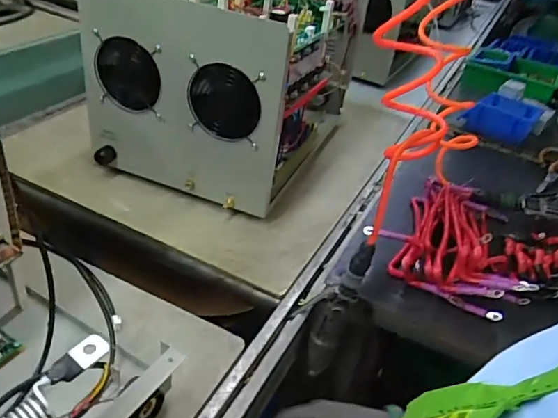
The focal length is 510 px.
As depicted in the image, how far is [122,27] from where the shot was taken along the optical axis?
0.711 m

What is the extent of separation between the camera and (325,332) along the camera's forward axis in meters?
0.662

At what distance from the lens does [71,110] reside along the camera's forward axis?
1004mm

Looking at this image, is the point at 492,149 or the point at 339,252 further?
the point at 492,149

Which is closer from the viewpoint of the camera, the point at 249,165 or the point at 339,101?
the point at 249,165

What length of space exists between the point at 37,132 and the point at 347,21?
0.619 metres

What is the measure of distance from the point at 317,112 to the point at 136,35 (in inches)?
19.32

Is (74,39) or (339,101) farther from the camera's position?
(74,39)

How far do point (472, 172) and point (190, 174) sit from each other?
22.94 inches

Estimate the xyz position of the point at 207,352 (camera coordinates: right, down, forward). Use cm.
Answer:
(-8.3, 16.7, 59.5)

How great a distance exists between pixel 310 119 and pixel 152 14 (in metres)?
0.498

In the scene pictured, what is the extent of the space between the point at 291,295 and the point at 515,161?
635 millimetres

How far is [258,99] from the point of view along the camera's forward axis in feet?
2.296

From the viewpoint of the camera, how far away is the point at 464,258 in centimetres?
68.4

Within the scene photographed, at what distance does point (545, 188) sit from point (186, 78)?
2.408 ft

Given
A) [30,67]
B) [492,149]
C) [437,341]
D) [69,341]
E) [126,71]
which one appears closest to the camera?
[69,341]

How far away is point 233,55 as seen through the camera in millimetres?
667

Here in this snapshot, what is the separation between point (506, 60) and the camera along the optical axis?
1.398m

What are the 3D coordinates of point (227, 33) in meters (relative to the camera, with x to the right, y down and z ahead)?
(-0.065, -0.220, 0.646)

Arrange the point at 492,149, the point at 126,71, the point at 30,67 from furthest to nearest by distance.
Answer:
the point at 30,67
the point at 492,149
the point at 126,71

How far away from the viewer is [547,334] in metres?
0.326

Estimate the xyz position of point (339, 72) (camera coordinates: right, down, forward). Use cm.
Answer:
(12.3, -27.7, 104.7)

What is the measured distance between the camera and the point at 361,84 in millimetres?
1349
